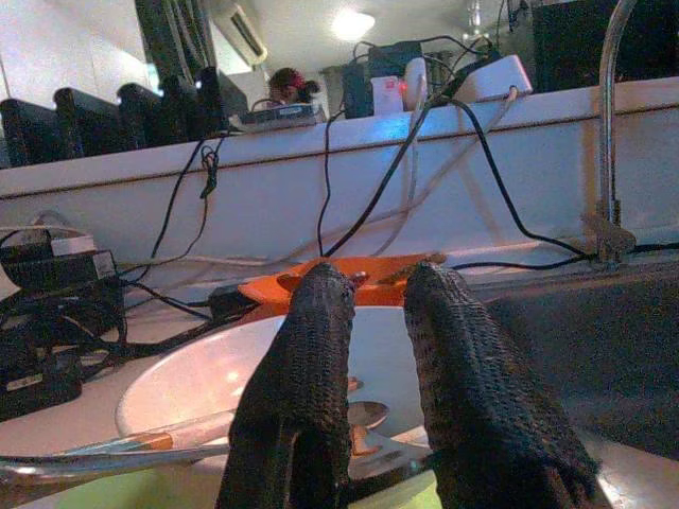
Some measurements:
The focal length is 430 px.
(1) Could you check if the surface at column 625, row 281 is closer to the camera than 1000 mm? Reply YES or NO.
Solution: YES
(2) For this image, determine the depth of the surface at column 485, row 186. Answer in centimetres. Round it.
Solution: 57 cm
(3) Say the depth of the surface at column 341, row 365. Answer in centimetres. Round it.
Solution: 7 cm
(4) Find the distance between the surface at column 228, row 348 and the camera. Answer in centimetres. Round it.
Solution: 25 cm
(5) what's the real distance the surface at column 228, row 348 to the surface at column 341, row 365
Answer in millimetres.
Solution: 196 mm
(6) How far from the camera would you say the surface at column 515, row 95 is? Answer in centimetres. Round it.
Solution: 52 cm
